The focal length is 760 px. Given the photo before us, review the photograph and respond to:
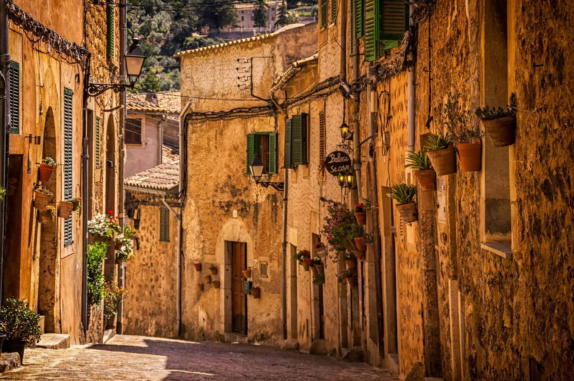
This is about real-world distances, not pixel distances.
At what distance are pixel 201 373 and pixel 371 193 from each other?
13.4 ft

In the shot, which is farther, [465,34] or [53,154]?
[53,154]

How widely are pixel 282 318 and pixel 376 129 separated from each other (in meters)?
9.22

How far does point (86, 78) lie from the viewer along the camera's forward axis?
43.1ft

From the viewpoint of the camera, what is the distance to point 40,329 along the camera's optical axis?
29.5 feet

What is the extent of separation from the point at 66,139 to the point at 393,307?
18.2 feet

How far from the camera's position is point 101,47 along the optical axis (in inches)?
601

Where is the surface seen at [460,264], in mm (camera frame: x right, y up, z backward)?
(1575, -668, -6867)

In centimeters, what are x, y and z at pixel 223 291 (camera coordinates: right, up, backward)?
(-182, -290, -2178)

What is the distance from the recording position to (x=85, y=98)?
42.9 ft

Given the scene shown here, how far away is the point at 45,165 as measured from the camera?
985 centimetres

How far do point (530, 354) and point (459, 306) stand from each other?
7.69 ft

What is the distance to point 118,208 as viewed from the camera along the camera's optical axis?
1816cm

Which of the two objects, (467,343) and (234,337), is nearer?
(467,343)

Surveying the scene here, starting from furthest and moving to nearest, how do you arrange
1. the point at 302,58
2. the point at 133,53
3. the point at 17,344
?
the point at 302,58 → the point at 133,53 → the point at 17,344

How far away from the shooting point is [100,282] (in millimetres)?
14281

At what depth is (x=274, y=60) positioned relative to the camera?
20609 mm

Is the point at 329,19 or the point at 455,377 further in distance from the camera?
the point at 329,19

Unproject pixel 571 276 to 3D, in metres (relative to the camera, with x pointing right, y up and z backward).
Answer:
(1.47, -0.44, -3.92)

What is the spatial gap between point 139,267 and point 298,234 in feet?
28.0

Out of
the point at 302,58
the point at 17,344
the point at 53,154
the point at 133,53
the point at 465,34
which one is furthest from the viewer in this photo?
the point at 302,58

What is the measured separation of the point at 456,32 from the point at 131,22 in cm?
4789

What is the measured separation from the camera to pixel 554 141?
13.9 feet
